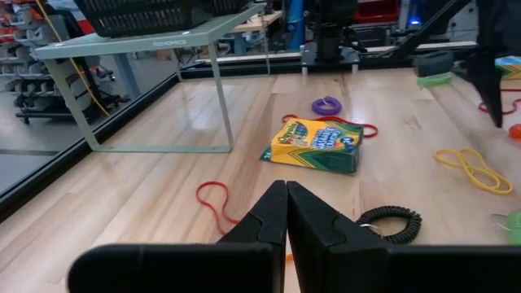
> Express, in the camera's frame, the shift needed to bring the yellow-green crayon box at [313, 144] to the location of the purple coil at [326, 104]: left/right, up/down, forward/back. In cm, please. Positive means right and down and forward.
(4.5, -6.8, 12.7)
> In this gripper camera view, is the yellow-green crayon box at [313, 144] too wide to fit between fingers that open to 20 centimetres? (Y/N)
N.
